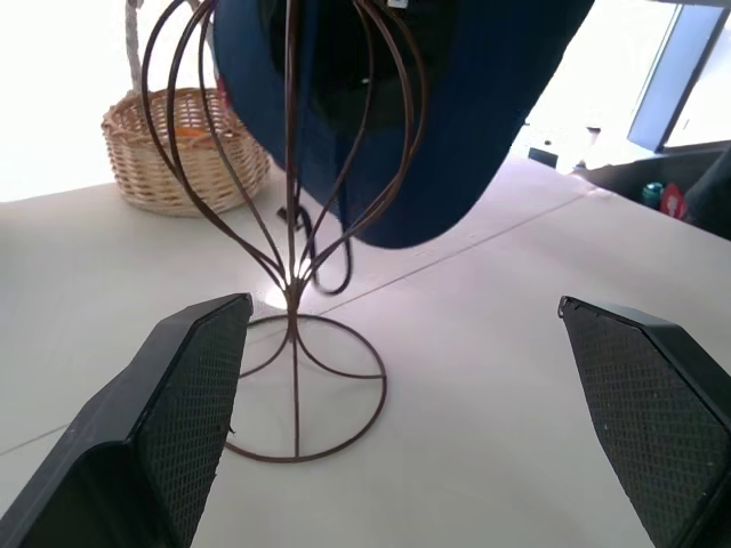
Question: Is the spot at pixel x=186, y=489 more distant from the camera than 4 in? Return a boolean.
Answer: false

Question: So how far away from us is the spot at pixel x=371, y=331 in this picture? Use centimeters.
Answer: 41.6 cm

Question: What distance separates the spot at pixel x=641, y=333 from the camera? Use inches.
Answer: 3.0 in

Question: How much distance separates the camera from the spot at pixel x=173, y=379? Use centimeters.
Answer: 6.6 cm

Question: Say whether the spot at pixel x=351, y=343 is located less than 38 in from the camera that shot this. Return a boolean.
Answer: true

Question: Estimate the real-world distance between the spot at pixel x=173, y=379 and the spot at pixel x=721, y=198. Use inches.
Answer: 36.1 in

